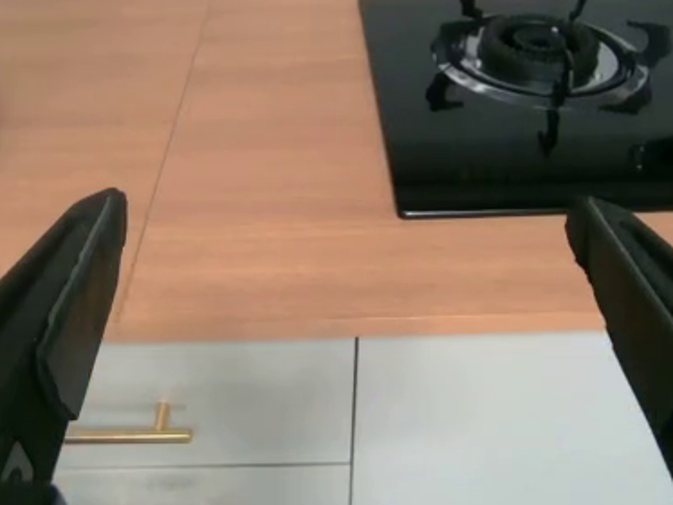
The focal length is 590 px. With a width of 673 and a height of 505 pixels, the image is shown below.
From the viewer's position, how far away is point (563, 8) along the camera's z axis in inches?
26.66

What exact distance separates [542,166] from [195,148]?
0.289 metres

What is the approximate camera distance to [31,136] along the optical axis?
51.1cm

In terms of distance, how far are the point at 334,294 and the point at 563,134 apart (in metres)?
0.261

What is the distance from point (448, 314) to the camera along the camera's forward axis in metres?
0.390

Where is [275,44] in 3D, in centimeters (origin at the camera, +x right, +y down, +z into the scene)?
(-6.7, -22.5, 61.8)

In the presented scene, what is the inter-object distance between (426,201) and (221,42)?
32.3cm

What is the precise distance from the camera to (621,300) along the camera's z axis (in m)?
0.104

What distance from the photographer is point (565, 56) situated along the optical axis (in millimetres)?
565

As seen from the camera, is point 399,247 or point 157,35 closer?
point 399,247

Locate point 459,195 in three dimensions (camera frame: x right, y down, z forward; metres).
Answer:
(0.093, -0.044, 0.454)

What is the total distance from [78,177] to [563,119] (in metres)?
0.421

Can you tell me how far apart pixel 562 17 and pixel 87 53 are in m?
0.524

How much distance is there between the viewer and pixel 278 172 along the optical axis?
0.474m

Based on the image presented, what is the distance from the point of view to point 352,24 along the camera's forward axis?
64.9 cm

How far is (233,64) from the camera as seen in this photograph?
593 millimetres

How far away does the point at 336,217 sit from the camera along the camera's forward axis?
0.441 meters

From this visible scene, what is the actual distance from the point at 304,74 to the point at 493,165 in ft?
0.701

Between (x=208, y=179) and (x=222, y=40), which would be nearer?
(x=208, y=179)

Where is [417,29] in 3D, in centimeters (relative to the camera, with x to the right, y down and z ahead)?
(8.6, -24.1, 62.5)
